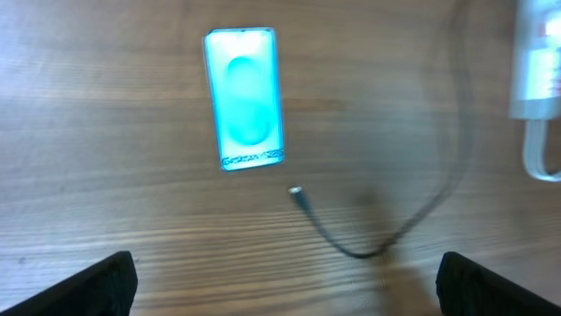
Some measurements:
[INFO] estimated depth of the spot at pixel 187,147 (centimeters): 33.3
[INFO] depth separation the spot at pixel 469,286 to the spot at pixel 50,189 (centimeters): 22.8
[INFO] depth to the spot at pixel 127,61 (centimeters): 30.0
